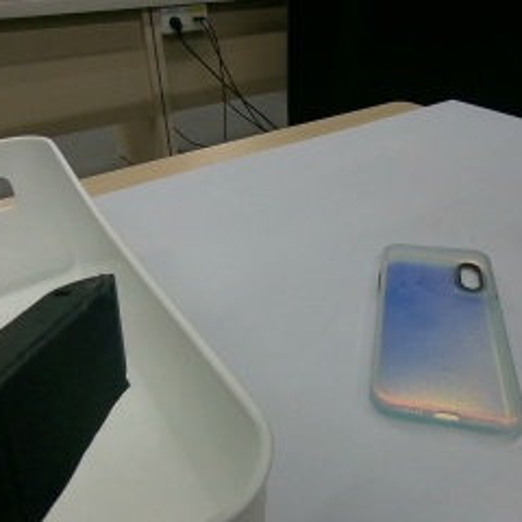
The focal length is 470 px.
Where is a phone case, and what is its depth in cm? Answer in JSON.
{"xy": [444, 375], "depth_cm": 25.4}
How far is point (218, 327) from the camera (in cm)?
28.3
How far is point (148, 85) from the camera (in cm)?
163.1
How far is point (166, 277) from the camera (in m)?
0.324
